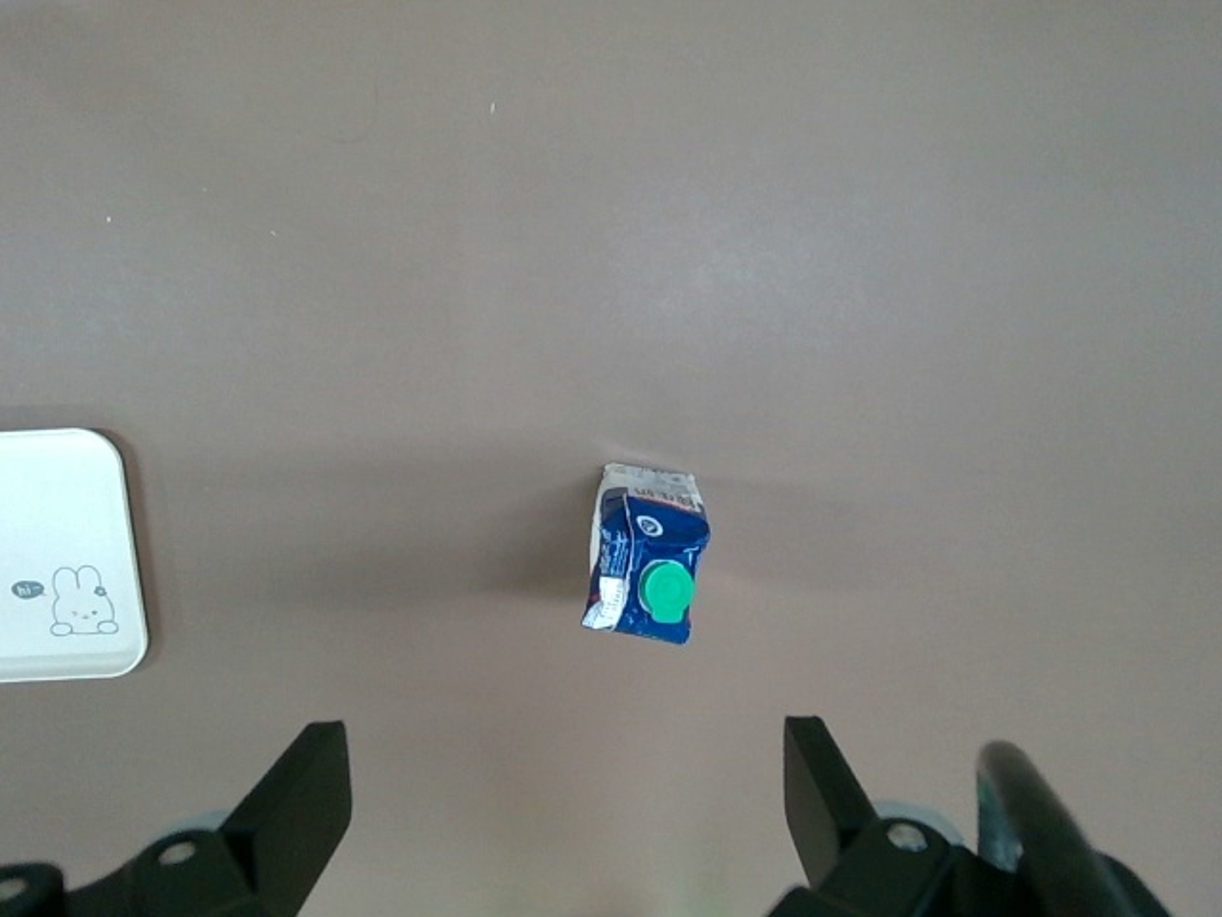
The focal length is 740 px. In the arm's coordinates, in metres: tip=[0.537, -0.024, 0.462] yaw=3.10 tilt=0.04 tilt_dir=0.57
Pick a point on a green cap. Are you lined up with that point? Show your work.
Green cap: at (669, 587)
Going straight down, the gripper lands at: (614, 456)
Offset right in the image ≈ 0.035 m
Offset up in the image ≈ -0.051 m
Image right, in the arm's axes = (cos(yaw), sin(yaw)) = (cos(3.10), sin(3.10)) = (-0.999, 0.042)
Image up, in the arm's axes = (-sin(yaw), cos(yaw)) = (-0.042, -0.999)
Move = offset right × image right + offset up × image up = 0.035 × (-0.999, 0.042) + (-0.051) × (-0.042, -0.999) = (-0.033, 0.052) m
Target = tip + move = (0.537, -0.024) + (-0.033, 0.052) = (0.504, 0.028) m
Distance to move = √((-0.033)² + 0.052²) = 0.062 m
Lined up (within 0.02 m)? 0.062 ≥ 0.02, so no
